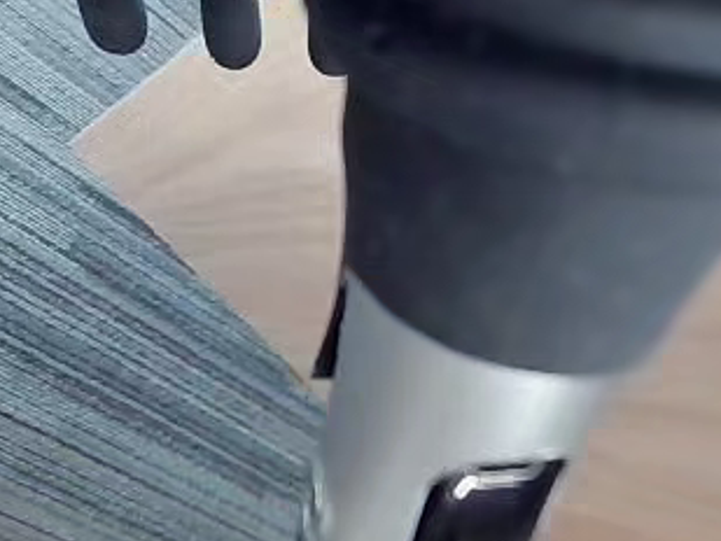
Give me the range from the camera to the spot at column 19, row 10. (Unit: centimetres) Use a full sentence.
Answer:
Looking through the camera, the spot at column 19, row 10 is about 57.3cm away.
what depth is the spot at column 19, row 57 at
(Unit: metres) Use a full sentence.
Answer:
The camera is separated from the spot at column 19, row 57 by 0.572m.
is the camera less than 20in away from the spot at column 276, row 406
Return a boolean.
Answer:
false
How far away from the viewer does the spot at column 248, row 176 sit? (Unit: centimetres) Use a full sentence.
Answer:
The spot at column 248, row 176 appears at a camera distance of 40.9cm.
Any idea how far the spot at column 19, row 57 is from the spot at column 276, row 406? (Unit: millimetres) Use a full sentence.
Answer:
The straight-line distance between the spot at column 19, row 57 and the spot at column 276, row 406 is 399mm.
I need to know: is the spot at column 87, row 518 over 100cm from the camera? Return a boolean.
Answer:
false
